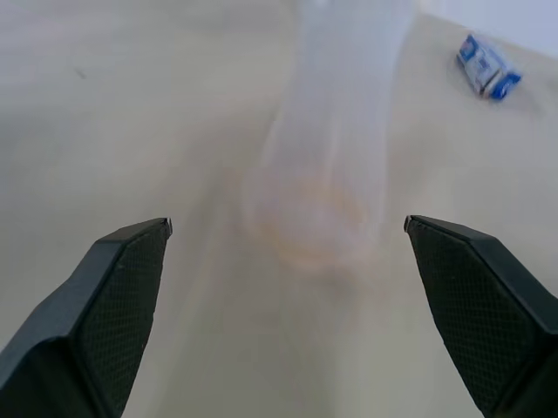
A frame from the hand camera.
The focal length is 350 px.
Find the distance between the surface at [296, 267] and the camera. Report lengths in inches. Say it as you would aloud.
eight inches
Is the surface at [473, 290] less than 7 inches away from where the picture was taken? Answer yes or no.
yes
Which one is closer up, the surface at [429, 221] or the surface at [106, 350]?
the surface at [106, 350]
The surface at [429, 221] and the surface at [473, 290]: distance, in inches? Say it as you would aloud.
one inch
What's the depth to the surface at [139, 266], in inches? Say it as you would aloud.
three inches
